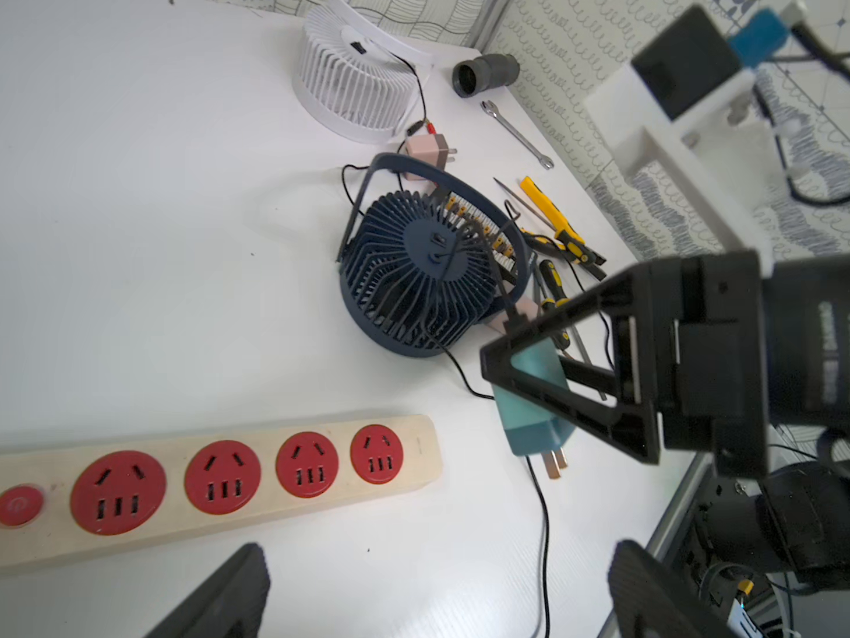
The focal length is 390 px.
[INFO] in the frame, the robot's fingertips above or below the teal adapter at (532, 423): Below.
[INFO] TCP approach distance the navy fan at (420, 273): 24 centimetres.
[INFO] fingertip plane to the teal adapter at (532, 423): 10 centimetres.
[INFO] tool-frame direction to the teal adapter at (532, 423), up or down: Down.
